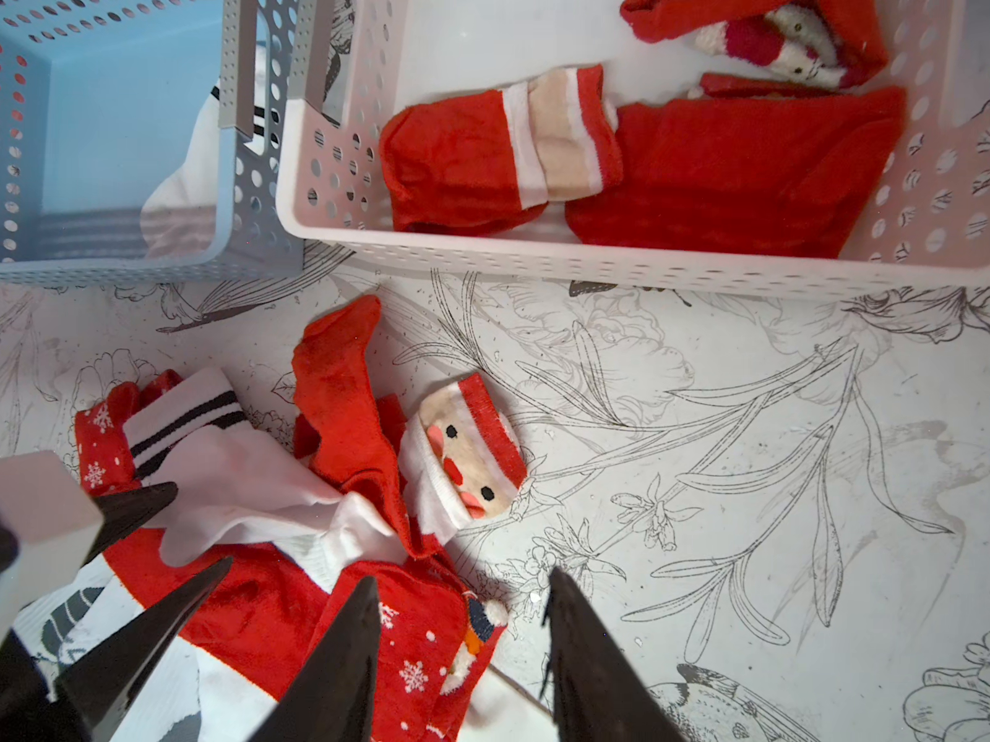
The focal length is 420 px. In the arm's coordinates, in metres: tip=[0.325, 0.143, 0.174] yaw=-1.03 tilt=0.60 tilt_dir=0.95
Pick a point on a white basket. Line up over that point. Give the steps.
White basket: pixel (925, 230)
Spot straight below the gripper: (538, 476)
Error right in the picture ~ 0.161 m
Error up in the picture ~ 0.107 m
Picture right, in the arm's axes = (cos(yaw), sin(yaw)) = (cos(-1.03), sin(-1.03)) = (0.515, -0.857)
Picture up, in the arm's axes = (-sin(yaw), cos(yaw)) = (0.857, 0.515)
Move = error right * picture right + error up * picture up = 0.161 * (0.515, -0.857) + 0.107 * (0.857, 0.515) = (0.175, -0.083) m
Target = tip + move = (0.325, 0.143) + (0.175, -0.083) = (0.500, 0.060) m
Length of the move = sqrt(0.175**2 + (-0.083)**2) = 0.194 m
Already lined up (within 0.02 m)? 0.194 >= 0.02, so no
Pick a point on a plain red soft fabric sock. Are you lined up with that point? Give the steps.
Plain red soft fabric sock: pixel (748, 176)
Spot straight below the gripper: (538, 476)
Error right in the picture ~ 0.107 m
Error up in the picture ~ 0.146 m
Picture right, in the arm's axes = (cos(yaw), sin(yaw)) = (cos(-1.03), sin(-1.03)) = (0.515, -0.857)
Picture up, in the arm's axes = (-sin(yaw), cos(yaw)) = (0.857, 0.515)
Move = error right * picture right + error up * picture up = 0.107 * (0.515, -0.857) + 0.146 * (0.857, 0.515) = (0.180, -0.017) m
Target = tip + move = (0.325, 0.143) + (0.180, -0.017) = (0.505, 0.126) m
Length of the move = sqrt(0.180**2 + (-0.017)**2) = 0.181 m
Lined up (within 0.02 m)? 0.181 >= 0.02, so no
